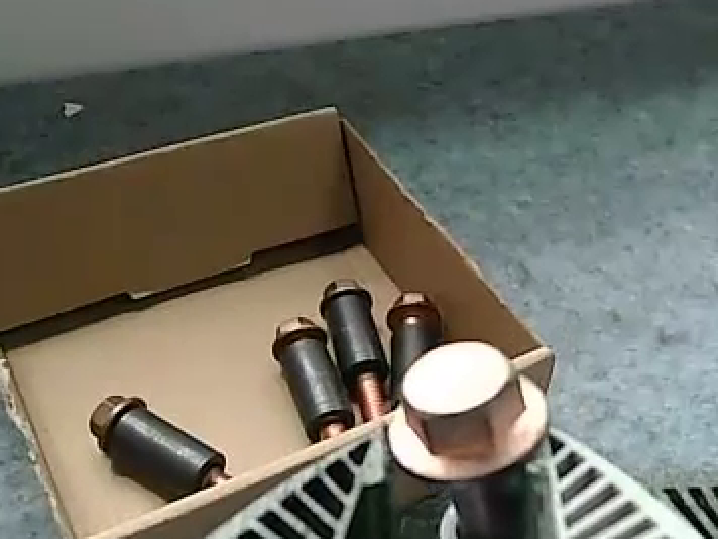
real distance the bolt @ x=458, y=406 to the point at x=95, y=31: 17.0 inches
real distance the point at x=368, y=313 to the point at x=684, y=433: 5.0 inches
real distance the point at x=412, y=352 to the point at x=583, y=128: 8.2 inches
